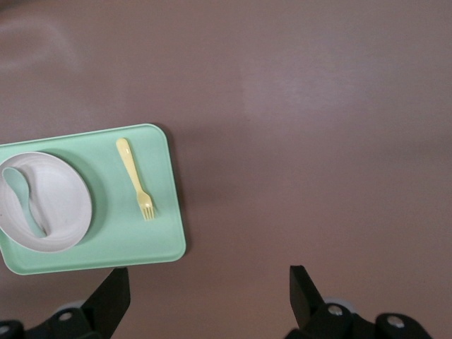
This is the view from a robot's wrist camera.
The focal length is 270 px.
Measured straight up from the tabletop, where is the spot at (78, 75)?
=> Its height is 0.0 centimetres.
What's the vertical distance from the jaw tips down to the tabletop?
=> I'd estimate 33.7 centimetres.
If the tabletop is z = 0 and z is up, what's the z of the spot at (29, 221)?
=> It's 2.8 centimetres up.
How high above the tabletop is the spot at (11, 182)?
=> Its height is 2.7 centimetres.
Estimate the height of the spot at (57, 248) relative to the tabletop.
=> Its height is 2.0 centimetres.
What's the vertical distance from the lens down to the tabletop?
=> It's 48.3 centimetres up.
